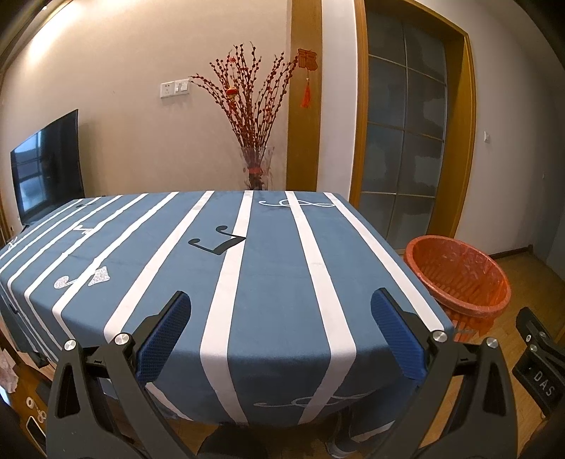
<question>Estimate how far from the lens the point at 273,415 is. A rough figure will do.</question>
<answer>25 centimetres</answer>
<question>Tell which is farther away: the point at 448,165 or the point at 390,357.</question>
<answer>the point at 448,165</answer>
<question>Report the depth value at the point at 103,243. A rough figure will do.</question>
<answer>36 centimetres</answer>
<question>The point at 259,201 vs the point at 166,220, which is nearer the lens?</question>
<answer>the point at 166,220</answer>
